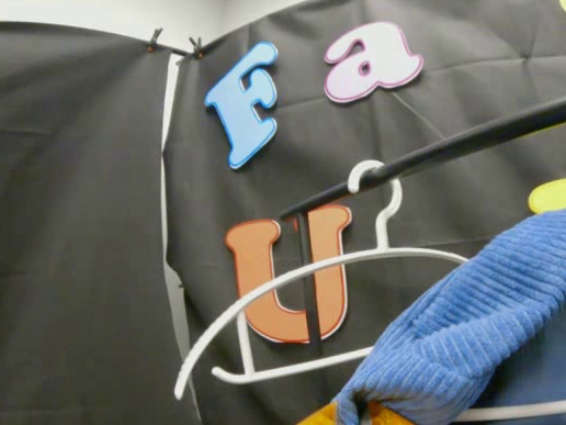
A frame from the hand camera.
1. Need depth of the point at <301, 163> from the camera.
around 71.6 cm
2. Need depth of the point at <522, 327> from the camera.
around 9.3 cm
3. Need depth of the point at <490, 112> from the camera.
around 51.4 cm
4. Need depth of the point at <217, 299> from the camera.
around 78.3 cm
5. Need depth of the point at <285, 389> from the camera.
around 64.8 cm
